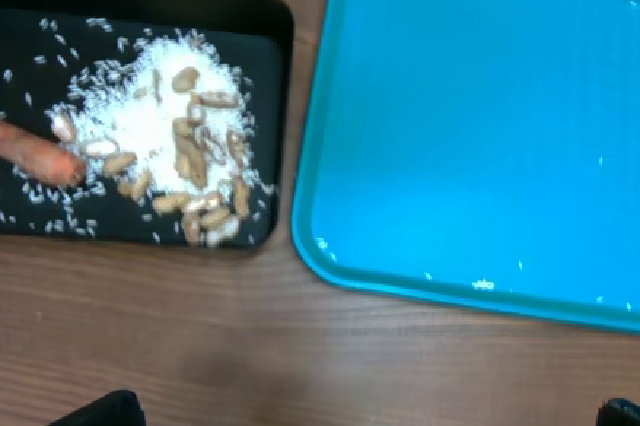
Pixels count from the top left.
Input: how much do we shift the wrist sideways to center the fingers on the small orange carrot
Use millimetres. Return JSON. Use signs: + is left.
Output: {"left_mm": 206}
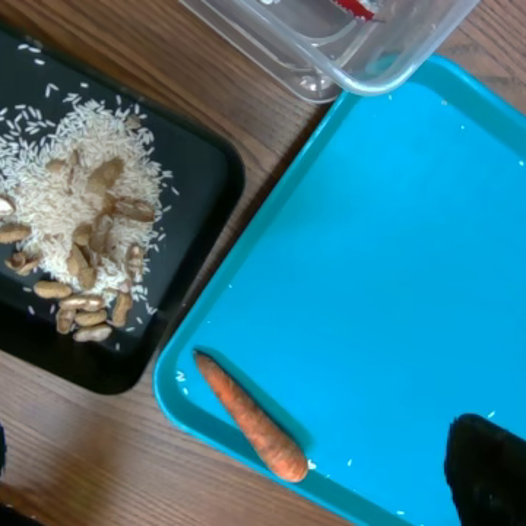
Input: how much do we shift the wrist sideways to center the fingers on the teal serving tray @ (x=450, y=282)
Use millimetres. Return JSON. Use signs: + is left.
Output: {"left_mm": -156}
